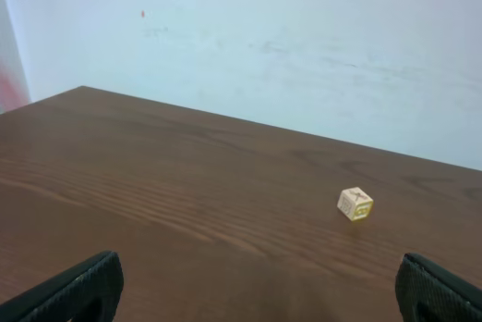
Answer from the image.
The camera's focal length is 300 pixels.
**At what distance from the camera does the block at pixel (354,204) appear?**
approximately 381 millimetres

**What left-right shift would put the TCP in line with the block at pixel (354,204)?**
123 millimetres to the right

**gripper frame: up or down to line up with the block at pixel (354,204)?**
down

